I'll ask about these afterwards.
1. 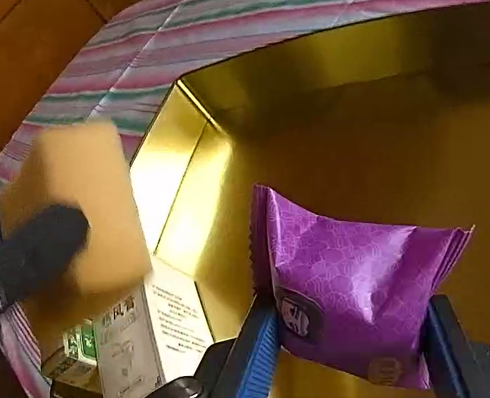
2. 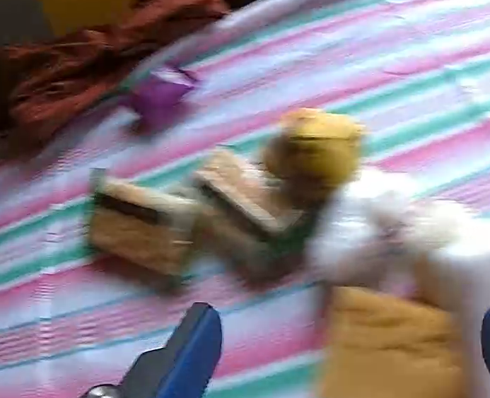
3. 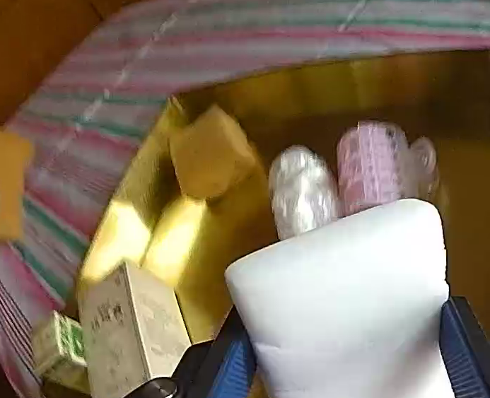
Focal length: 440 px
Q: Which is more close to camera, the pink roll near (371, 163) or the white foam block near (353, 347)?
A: The nearer one is the white foam block.
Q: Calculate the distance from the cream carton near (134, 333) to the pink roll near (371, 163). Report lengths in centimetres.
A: roughly 17cm
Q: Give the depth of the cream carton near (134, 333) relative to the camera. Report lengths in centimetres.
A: Somewhere near 24cm.
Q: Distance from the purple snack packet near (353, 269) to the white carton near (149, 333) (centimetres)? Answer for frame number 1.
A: My estimate is 15cm.
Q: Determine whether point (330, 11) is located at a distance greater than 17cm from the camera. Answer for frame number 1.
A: Yes.
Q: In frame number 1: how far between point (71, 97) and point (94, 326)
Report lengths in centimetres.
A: I get 54cm.
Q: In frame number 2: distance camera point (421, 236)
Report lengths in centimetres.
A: It's roughly 20cm from the lens.
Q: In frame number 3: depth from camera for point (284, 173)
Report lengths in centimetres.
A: 28cm, roughly.
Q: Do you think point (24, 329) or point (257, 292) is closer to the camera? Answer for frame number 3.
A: The nearer one is point (257, 292).
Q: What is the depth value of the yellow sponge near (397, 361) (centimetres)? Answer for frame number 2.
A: It's roughly 17cm from the lens.
